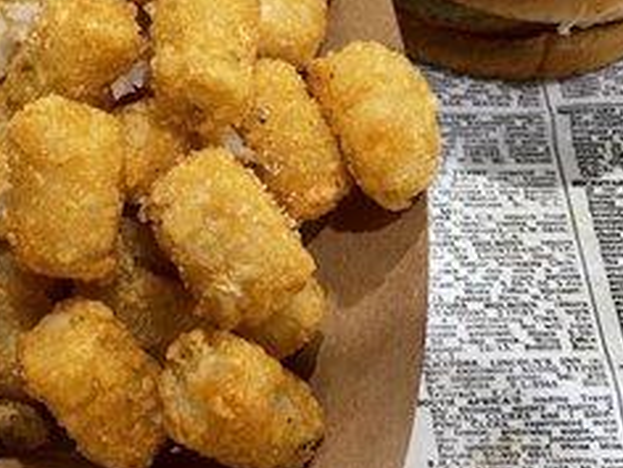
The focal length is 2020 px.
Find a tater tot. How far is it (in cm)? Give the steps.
Position in the image: (64, 189)
Edge pixels: (59, 96), (69, 278)
Apparent span = √((69 - 59)² + (278 - 96)²) = 182 px
True span ≈ 3.5 cm
Depth = focal length × true span / apparent span = 2020 × 3.5 / 182 = 38.8 cm
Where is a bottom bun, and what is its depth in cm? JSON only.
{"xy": [534, 46], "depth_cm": 48.3}
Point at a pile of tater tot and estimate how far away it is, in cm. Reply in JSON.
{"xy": [130, 175], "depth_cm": 40.4}
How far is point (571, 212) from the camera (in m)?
0.476
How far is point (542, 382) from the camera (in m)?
0.446
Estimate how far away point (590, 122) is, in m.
0.492
